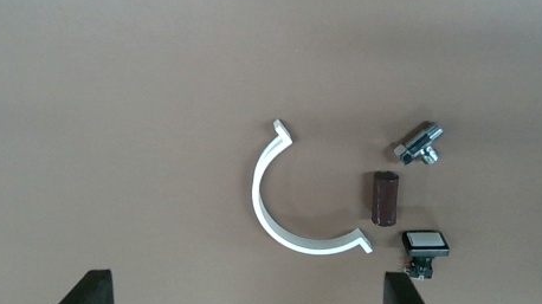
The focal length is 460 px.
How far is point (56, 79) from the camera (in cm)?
52.3
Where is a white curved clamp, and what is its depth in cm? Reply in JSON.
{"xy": [356, 238], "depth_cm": 56.5}
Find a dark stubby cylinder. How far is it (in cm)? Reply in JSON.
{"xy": [385, 179], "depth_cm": 54.2}
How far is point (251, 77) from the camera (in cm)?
52.3
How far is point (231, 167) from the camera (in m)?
0.55
